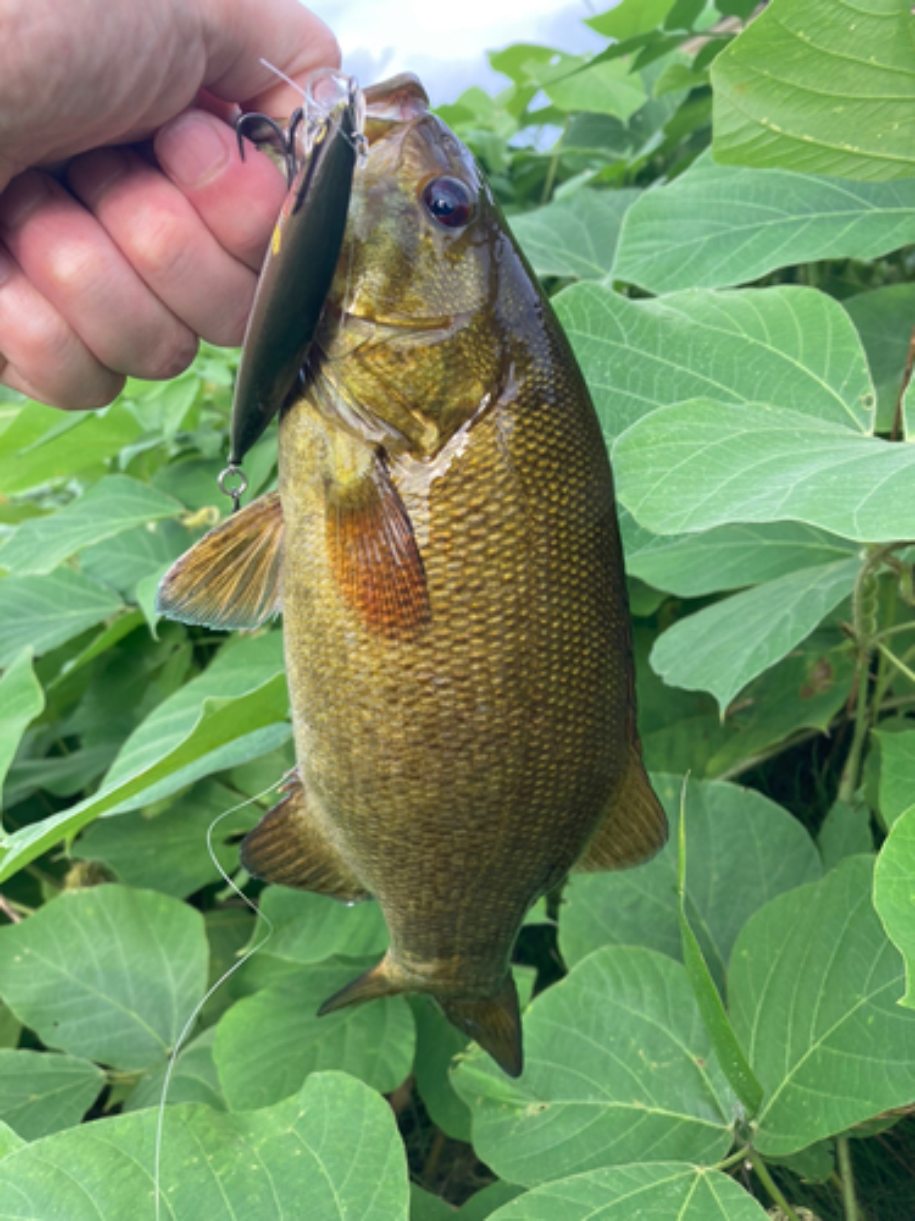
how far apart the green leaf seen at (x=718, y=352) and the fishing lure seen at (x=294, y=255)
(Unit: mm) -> 185
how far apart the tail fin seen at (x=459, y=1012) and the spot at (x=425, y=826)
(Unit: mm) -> 83
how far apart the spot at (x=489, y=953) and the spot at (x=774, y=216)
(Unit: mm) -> 300
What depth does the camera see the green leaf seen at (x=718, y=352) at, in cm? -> 49.1
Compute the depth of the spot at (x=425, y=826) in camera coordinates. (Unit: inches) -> 15.5
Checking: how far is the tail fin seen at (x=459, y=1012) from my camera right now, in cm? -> 44.5
